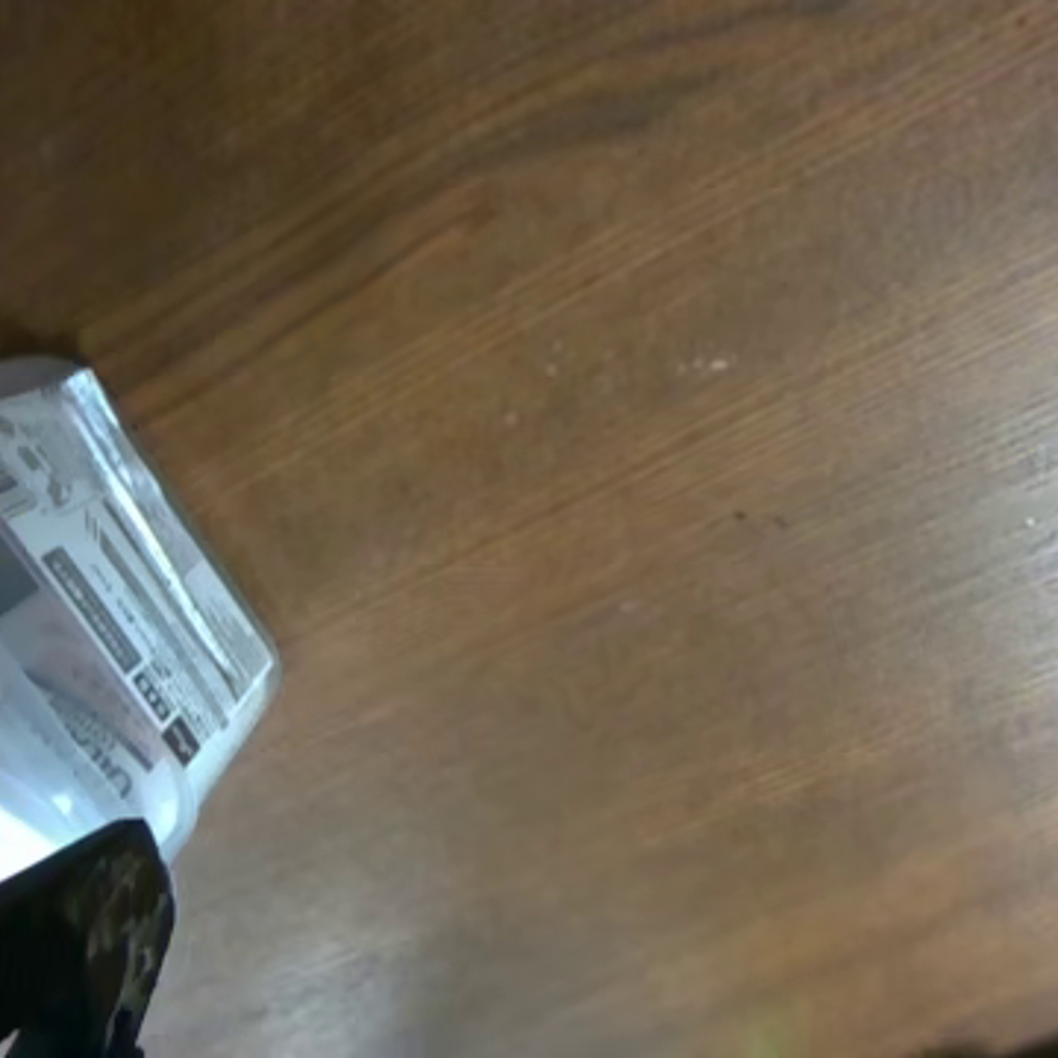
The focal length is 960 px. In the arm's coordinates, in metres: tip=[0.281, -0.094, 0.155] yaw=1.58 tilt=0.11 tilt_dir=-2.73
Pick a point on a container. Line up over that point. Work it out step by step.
Container: pixel (66, 724)
Spot straight below the gripper: (659, 453)
Gap right in the picture ≈ -0.114 m
Gap up in the picture ≈ -0.033 m
Picture right, in the arm's axes = (cos(yaw), sin(yaw)) = (cos(1.58), sin(1.58)) = (-0.009, 1.000)
Picture up, in the arm's axes = (-sin(yaw), cos(yaw)) = (-1.000, -0.009)
Move = gap right · picture right + gap up · picture up = -0.114 · (-0.009, 1.000) + (-0.033) · (-1.000, -0.009) = (0.034, -0.114) m
Target = tip + move = (0.281, -0.094) + (0.034, -0.114) = (0.315, -0.208) m
Length of the move = √(0.034² + (-0.114)²) = 0.119 m
Lined up to begin with (within 0.02 m)? 0.119 ≥ 0.02, so no
